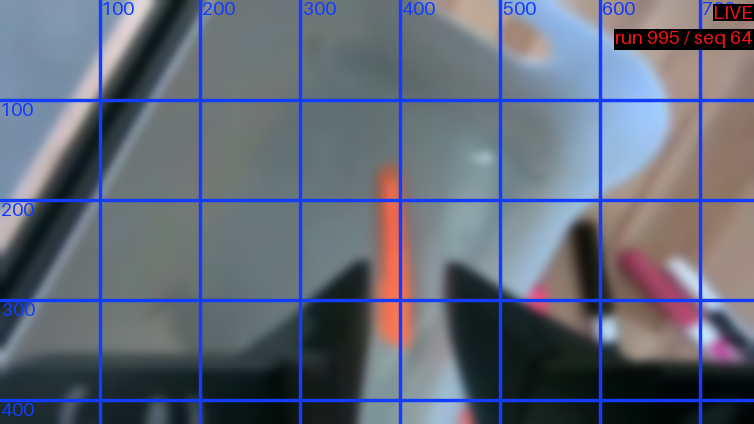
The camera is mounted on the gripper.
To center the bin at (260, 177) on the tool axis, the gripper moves 6.6 centimetres left and 1.2 centimetres up.
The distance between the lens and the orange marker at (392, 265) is 17.6 centimetres.
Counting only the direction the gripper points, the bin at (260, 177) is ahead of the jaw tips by 7.7 centimetres.
